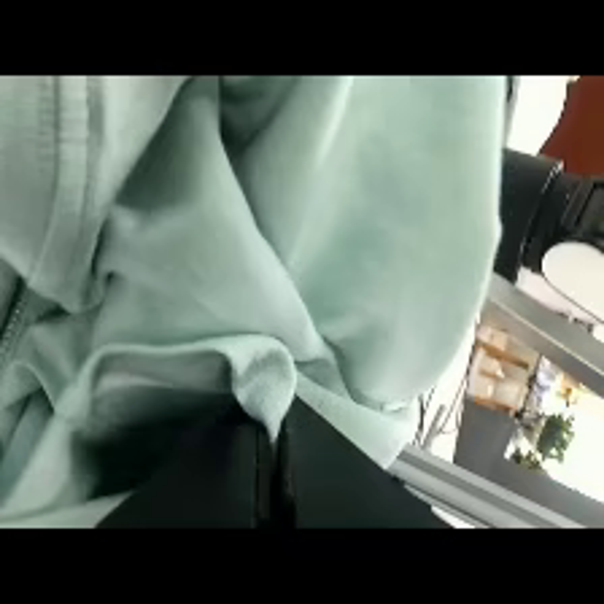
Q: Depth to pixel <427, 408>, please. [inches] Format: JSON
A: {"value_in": 33.8}
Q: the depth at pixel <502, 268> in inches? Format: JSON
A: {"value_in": 19.8}
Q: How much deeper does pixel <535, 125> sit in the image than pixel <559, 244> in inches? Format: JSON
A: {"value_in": 5.5}
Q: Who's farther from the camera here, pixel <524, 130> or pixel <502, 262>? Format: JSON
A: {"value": "pixel <524, 130>"}
